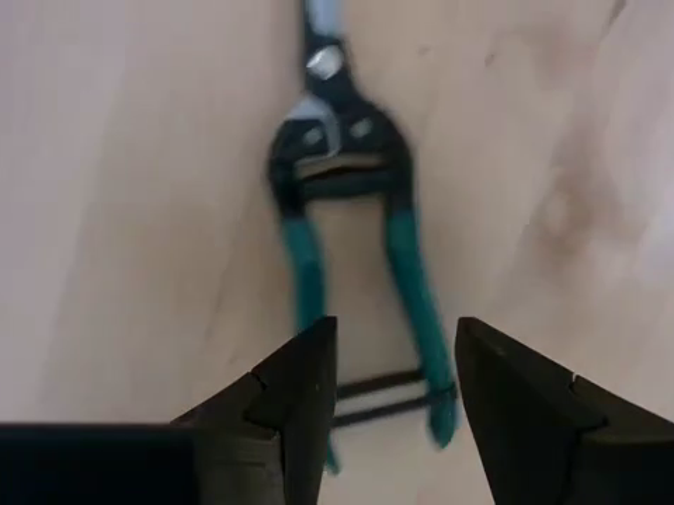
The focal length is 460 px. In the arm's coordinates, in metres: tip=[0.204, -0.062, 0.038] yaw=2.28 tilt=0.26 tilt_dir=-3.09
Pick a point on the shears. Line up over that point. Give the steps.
Shears: pixel (402, 250)
Spot straight below the gripper: (357, 288)
Error right in the image ~ 0.015 m
Error up in the image ~ 0.015 m
Image right, in the arm's axes = (cos(yaw), sin(yaw)) = (cos(2.28), sin(2.28)) = (-0.651, 0.759)
Image up, in the arm's axes = (-sin(yaw), cos(yaw)) = (-0.759, -0.651)
Move = error right * image right + error up * image up = 0.015 * (-0.651, 0.759) + 0.015 * (-0.759, -0.651) = (-0.021, 0.002) m
Goal = tip + move = (0.204, -0.062) + (-0.021, 0.002) = (0.183, -0.060) m
Length of the move = sqrt((-0.021)**2 + 0.002**2) = 0.021 m
Lined up already (within 0.02 m)? 0.021 >= 0.02, so no
